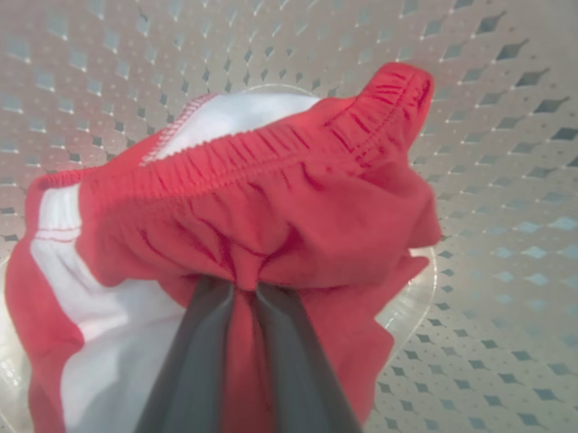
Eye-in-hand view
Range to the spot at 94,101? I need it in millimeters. Seen from the camera, the spot at 94,101 lies at a depth of 140 mm.
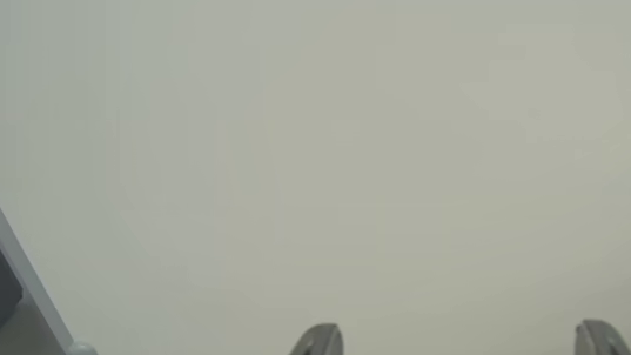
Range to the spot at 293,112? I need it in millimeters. Seen from the camera, the spot at 293,112 lies at a depth of 706 mm.
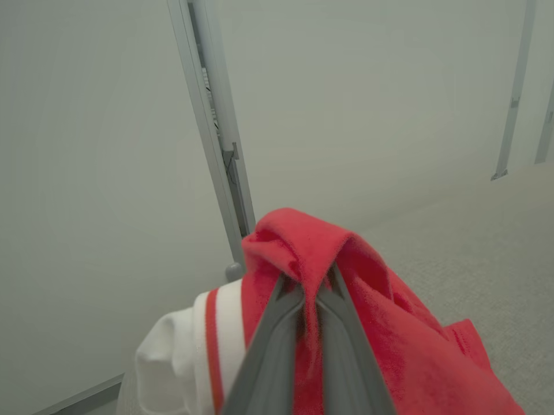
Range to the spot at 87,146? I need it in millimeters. Seen from the camera, the spot at 87,146 lies at a depth of 483 mm.
